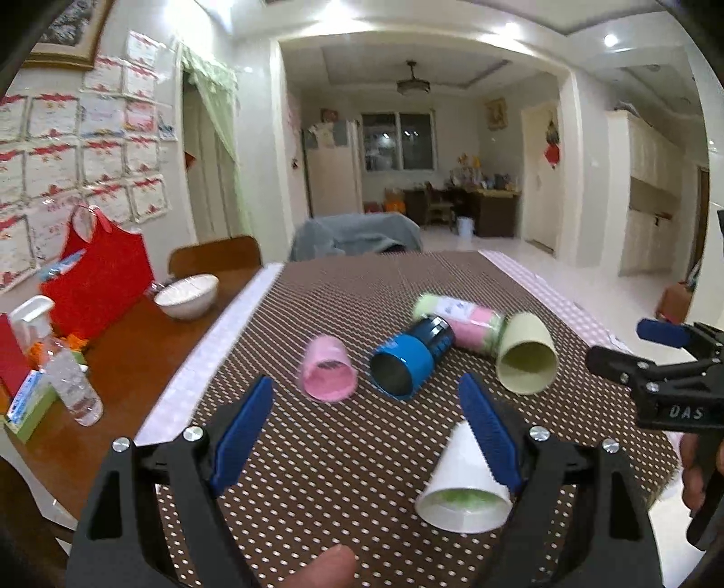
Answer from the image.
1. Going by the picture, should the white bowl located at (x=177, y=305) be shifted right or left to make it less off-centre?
Right.
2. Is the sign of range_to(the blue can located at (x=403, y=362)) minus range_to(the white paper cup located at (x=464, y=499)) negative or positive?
Positive.
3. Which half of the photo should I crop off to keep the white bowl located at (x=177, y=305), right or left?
Right.
